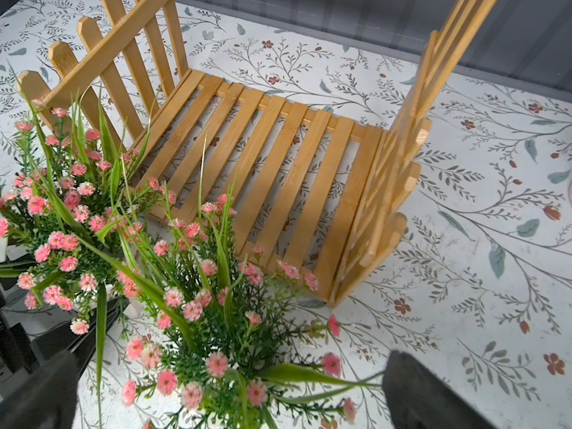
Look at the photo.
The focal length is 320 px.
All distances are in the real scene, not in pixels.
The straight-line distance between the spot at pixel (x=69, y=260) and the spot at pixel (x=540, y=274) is 43.4 centimeters.
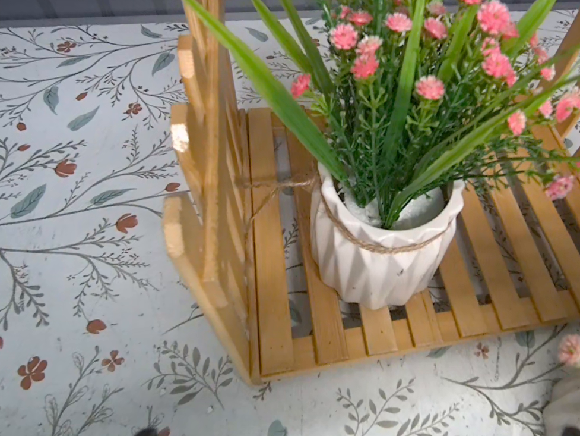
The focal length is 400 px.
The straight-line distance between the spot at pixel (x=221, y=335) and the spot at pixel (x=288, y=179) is 16.7 centimeters.
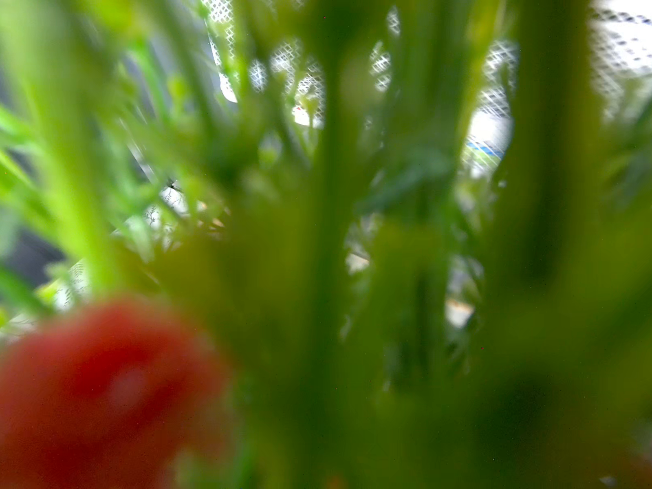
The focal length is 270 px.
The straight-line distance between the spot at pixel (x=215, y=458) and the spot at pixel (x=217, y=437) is 0.4 centimeters.
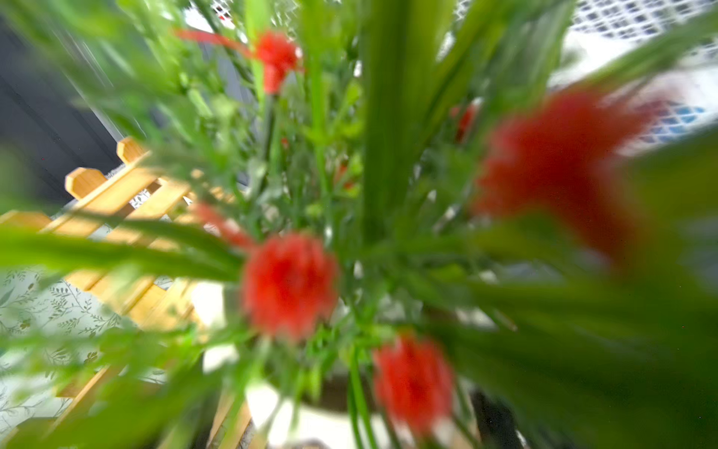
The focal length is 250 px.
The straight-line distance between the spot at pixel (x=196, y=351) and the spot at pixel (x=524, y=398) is 13.5 centimeters.
